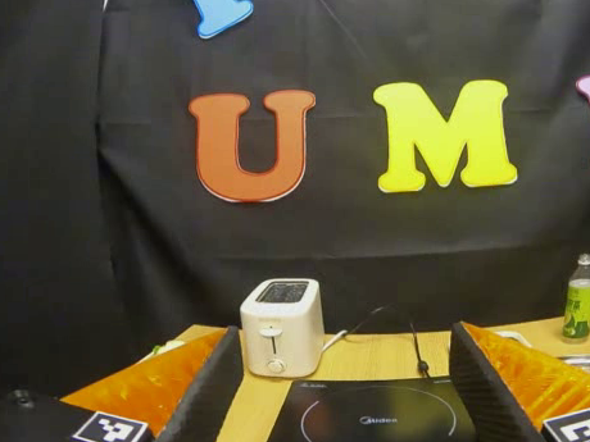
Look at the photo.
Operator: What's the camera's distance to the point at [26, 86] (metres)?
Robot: 0.790 metres
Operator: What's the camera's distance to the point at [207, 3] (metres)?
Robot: 0.973 metres
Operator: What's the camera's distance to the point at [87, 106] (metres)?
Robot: 0.963 metres
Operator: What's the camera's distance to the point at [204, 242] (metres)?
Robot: 1.038 metres
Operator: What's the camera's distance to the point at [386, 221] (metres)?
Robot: 0.964 metres
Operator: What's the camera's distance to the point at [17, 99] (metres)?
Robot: 0.774 metres
